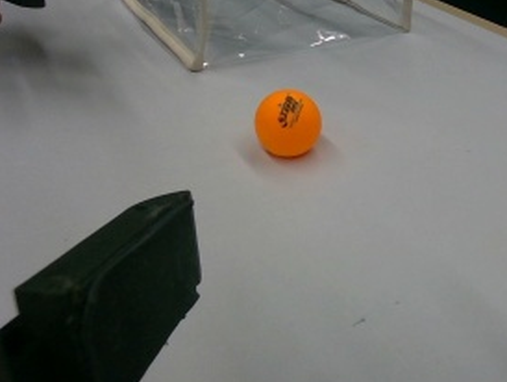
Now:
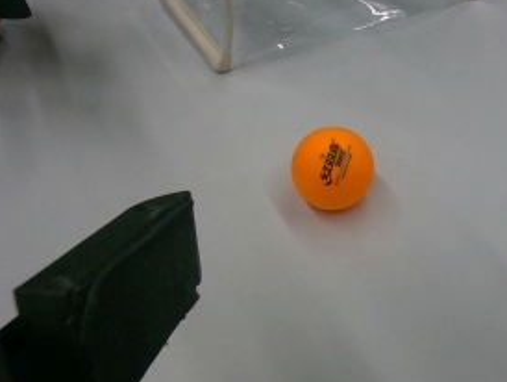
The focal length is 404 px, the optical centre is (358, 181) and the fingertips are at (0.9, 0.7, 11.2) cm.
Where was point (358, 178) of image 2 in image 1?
[308, 126]
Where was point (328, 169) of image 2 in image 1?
[284, 114]
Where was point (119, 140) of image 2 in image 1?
[103, 111]
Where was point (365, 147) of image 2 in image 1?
[314, 105]
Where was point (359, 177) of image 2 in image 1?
[309, 125]
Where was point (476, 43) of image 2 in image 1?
[407, 59]
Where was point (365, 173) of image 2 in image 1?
[314, 123]
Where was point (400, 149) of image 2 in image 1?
[344, 123]
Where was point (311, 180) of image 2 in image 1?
[271, 126]
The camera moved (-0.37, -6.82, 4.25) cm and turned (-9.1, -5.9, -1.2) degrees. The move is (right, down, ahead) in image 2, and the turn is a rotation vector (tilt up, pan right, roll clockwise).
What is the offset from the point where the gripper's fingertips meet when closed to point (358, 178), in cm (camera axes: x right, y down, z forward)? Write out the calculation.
In image 1: (308, 126)
Lens distortion: small
Without the rotation = (308, 126) rotated by (9.1, 5.9, 1.2) degrees = (351, 59)
Parallax in y = 59 - 178 = -119 px
Pixels from centre = 59 - 181 = -122 px
Depth = (focal length × move down - pixels from centre × move ahead) / parallax = (404 × (-6.82) - (-122) × 4.25) / (-119) = (-2755.28 - (-518.5)) / (-119) = -2236.78 / (-119) = 18.8 cm
Right of the camera = (x - centre x) × depth / focal length = (358 - 358) × 18.8 / 404 = 0.0 cm
Down from the camera = (y - centre y) × depth / focal length = (178 - 181) × 18.8 / 404 = -0.1 cm
Offset = (right, down, depth) - fingertips = (0.0, -0.1, 18.8) - (0.9, 0.7, 11.2) = (-0.9, -0.8, 7.6) cm
If I closed now, would that point be between the fingertips? no
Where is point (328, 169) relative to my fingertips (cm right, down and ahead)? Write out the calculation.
In image 1: (284, 114)
Lens distortion: small
Without the rotation = (284, 114) rotated by (9.1, 5.9, 1.2) degrees = (326, 46)
Parallax in y = 46 - 169 = -123 px
Pixels from centre = 46 - 181 = -135 px
Depth = (focal length × move down - pixels from centre × move ahead) / parallax = (404 × (-6.82) - (-135) × 4.25) / (-123) = (-2755.28 - (-573.75)) / (-123) = -2181.53 / (-123) = 17.7 cm
Right of the camera = (x - centre x) × depth / focal length = (328 - 358) × 17.7 / 404 = -1.3 cm
Down from the camera = (y - centre y) × depth / focal length = (169 - 181) × 17.7 / 404 = -0.5 cm
Offset = (right, down, depth) - fingertips = (-1.3, -0.5, 17.7) - (0.9, 0.7, 11.2) = (-2.2, -1.2, 6.5) cm
If I closed now, would that point be between the fingertips? no
